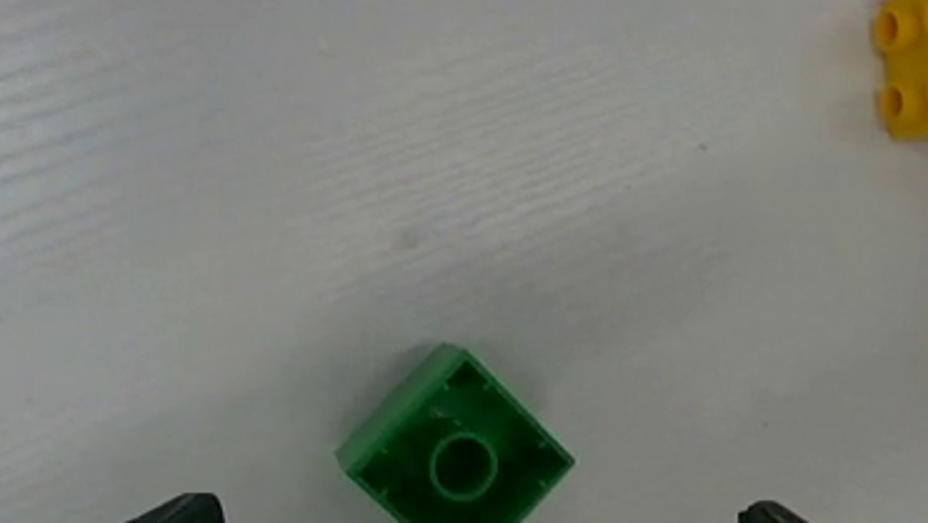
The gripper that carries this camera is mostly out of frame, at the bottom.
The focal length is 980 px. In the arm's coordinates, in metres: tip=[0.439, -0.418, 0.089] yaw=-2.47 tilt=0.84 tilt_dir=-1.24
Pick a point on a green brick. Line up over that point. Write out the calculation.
Green brick: at (453, 456)
Where the gripper would land: (405, 476)
Offset right in the picture ≈ 0.009 m
Offset up in the picture ≈ 0.003 m
Picture right, in the arm's axes = (cos(yaw), sin(yaw)) = (cos(-2.47), sin(-2.47)) = (-0.783, -0.622)
Picture up, in the arm's axes = (-sin(yaw), cos(yaw)) = (0.622, -0.783)
Move = offset right × picture right + offset up × picture up = 0.009 × (-0.783, -0.622) + 0.003 × (0.622, -0.783) = (-0.005, -0.008) m
Goal = tip + move = (0.439, -0.418) + (-0.005, -0.008) = (0.434, -0.426) m
Length of the move = √((-0.005)² + (-0.008)²) = 0.009 m
Lined up before the move (within 0.02 m)? 0.009 < 0.02, so yes
